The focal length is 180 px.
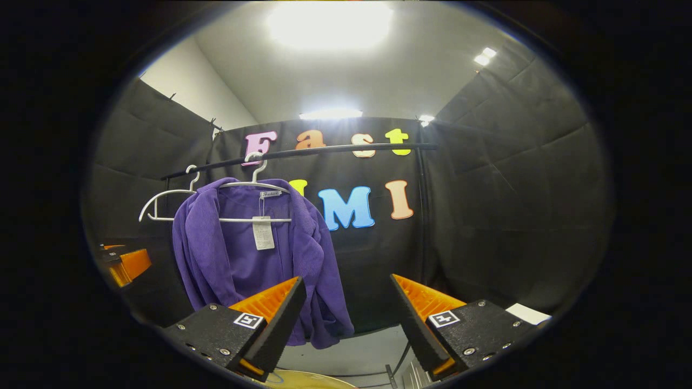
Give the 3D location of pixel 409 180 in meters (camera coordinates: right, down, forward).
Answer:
(0.441, -0.145, 1.162)

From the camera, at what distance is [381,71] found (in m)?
1.853

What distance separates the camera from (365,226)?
106.9 cm

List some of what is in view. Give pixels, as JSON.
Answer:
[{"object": "hamper", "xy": [308, 378]}]

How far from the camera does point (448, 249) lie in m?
0.832

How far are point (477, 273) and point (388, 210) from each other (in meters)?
0.712

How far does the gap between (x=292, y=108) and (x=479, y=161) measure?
123.36 inches

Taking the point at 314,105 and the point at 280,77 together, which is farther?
the point at 314,105

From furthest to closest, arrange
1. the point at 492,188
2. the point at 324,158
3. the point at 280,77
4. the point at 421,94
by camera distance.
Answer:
the point at 421,94, the point at 280,77, the point at 324,158, the point at 492,188

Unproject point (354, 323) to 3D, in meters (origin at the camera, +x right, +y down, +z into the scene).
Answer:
(0.054, 0.990, 0.903)

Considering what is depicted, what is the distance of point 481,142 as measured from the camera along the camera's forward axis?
0.623m

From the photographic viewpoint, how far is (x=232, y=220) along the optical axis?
12.80 inches

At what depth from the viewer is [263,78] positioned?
177.9cm

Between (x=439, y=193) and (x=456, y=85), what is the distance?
2662 millimetres

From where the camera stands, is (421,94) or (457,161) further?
(421,94)

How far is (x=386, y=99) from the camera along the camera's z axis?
253.5 centimetres

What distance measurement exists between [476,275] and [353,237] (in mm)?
762

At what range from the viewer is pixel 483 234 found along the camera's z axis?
1.977 feet
